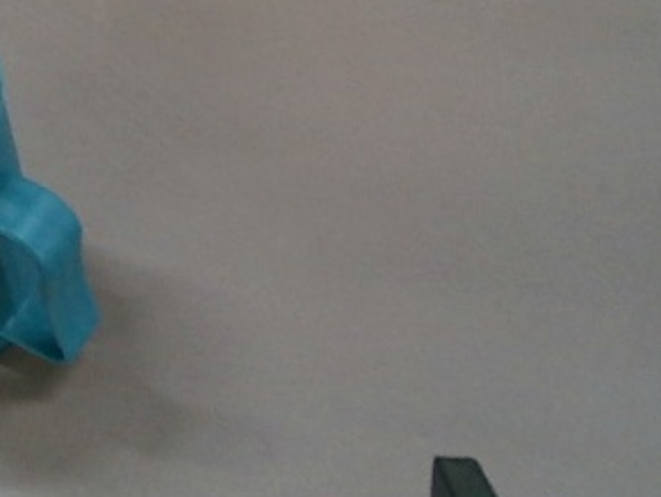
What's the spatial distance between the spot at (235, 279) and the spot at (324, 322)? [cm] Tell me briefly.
The distance is about 3.5 cm.
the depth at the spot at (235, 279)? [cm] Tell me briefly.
31.9 cm from the camera.
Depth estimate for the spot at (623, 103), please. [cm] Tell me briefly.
Around 38.8 cm.
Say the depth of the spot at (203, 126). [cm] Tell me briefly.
That's 35.6 cm.
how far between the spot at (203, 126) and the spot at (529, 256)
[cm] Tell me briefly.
Roughly 13.6 cm in a straight line.
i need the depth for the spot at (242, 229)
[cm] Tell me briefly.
Estimated at 33.1 cm.
